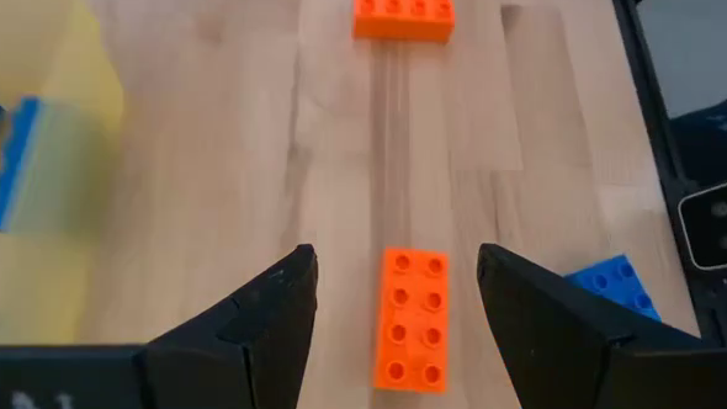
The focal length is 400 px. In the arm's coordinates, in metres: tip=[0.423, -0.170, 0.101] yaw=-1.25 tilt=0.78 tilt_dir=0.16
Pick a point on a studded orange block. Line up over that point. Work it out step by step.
Studded orange block: at (412, 318)
Spot straight below the gripper: (350, 314)
Error right in the image ≈ 0.025 m
Error up in the image ≈ -0.004 m
Image right, in the arm's axes = (cos(yaw), sin(yaw)) = (cos(-1.25), sin(-1.25)) = (0.315, -0.949)
Image up, in the arm's axes = (-sin(yaw), cos(yaw)) = (0.949, 0.315)
Move = error right × image right + error up × image up = 0.025 × (0.315, -0.949) + (-0.004) × (0.949, 0.315) = (0.004, -0.025) m
Goal = tip + move = (0.423, -0.170) + (0.004, -0.025) = (0.427, -0.195) m
Distance to move = √(0.004² + (-0.025)²) = 0.025 m
Lined up before moving (within 0.02 m)? 0.025 ≥ 0.02, so no
